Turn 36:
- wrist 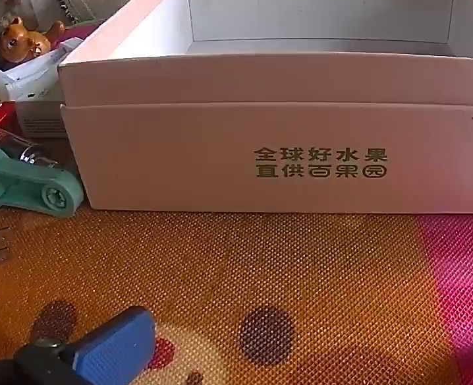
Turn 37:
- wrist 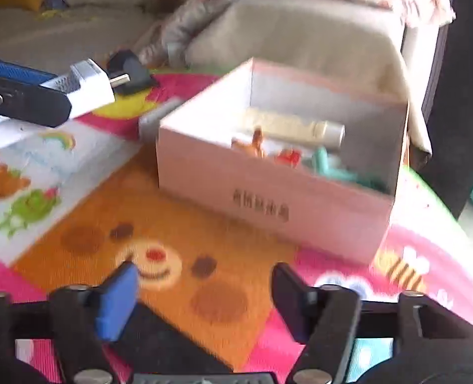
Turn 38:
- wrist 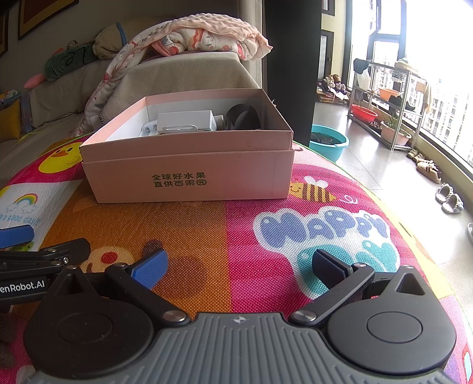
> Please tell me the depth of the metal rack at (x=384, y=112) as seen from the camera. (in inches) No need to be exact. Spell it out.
Seventy-seven inches.
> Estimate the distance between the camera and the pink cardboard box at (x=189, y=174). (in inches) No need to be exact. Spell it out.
Seven inches.
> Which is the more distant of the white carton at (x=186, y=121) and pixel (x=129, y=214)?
The white carton at (x=186, y=121).
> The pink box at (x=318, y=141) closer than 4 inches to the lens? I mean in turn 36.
No.
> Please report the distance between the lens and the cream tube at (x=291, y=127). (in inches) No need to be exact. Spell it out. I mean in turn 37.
Sixteen inches.
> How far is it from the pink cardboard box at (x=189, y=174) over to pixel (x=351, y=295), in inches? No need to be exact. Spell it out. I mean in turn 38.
Six inches.
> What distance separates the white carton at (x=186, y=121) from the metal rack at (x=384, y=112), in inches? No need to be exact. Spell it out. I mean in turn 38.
One hundred one inches.
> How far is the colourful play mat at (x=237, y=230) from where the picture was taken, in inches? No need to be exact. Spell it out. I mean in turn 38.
Seven inches.
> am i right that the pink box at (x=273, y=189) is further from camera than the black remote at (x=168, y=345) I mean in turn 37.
Yes.
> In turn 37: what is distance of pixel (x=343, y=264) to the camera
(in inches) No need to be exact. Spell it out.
Eleven inches.
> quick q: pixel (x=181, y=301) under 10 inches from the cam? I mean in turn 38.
Yes.
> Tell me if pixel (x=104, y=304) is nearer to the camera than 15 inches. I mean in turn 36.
Yes.
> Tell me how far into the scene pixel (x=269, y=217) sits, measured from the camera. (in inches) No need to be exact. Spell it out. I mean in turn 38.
Seven inches.
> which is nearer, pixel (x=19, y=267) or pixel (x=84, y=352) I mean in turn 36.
Pixel (x=84, y=352).
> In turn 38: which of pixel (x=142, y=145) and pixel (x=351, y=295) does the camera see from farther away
Pixel (x=142, y=145).
